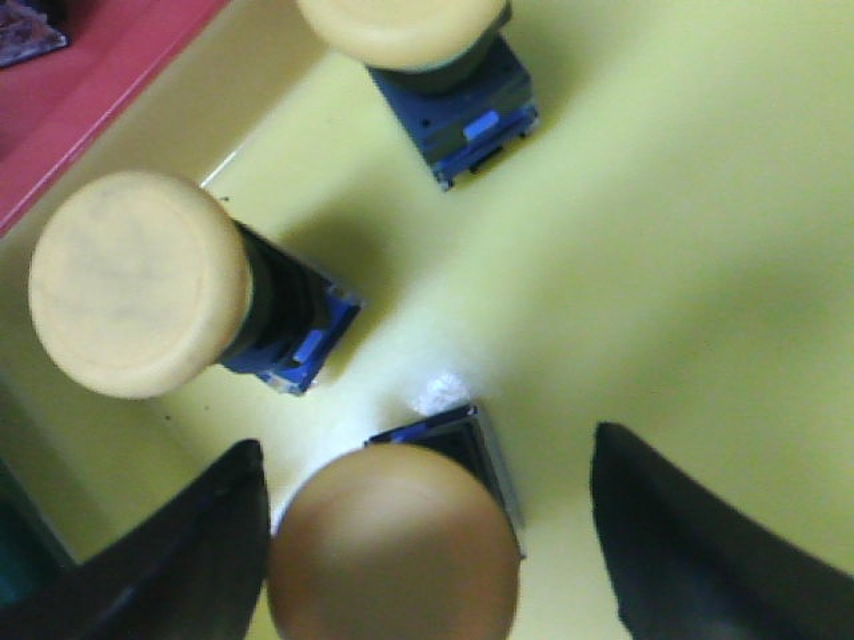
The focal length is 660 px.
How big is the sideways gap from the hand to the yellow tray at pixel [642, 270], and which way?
right 5 centimetres

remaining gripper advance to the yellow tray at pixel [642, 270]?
around 6 centimetres

